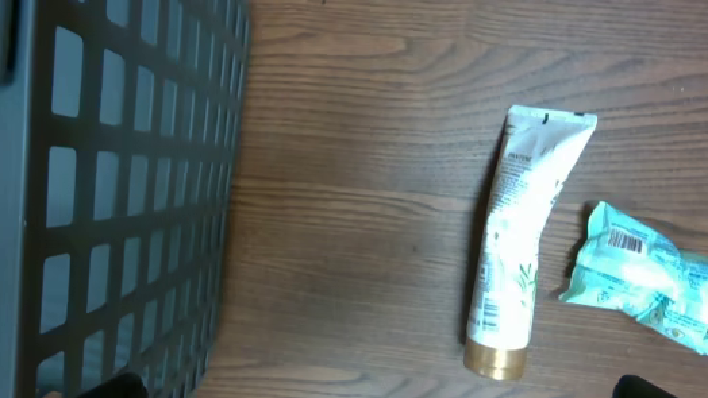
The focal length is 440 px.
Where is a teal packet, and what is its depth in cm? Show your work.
Pixel: (642, 278)
Opposite edges: (639, 321), (669, 242)
Size in pixels = √((669 - 639)² + (321 - 242)²) = 85 px
Actual size ≈ 6.5 cm
Depth = focal length · actual size / size in pixels = 440 · 6.5 / 85 = 33.6 cm
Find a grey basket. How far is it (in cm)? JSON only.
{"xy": [87, 170], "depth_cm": 15.2}
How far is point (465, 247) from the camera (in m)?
0.37
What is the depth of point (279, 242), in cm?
37.8
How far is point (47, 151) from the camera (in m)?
0.13
